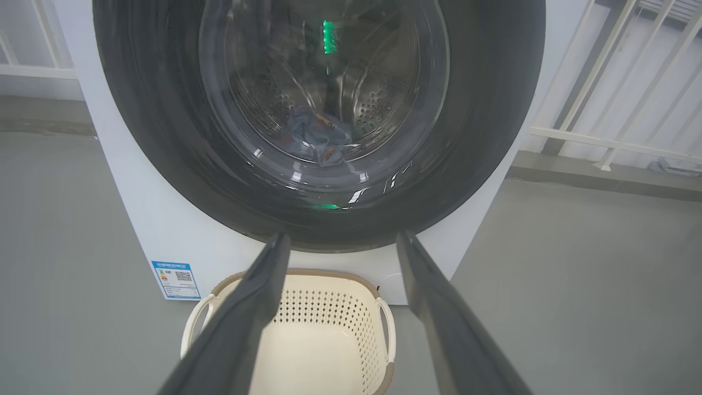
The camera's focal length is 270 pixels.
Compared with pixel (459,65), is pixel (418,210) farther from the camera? Yes
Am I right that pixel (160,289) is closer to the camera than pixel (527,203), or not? Yes
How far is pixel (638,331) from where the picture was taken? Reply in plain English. Approximately 0.614 meters.
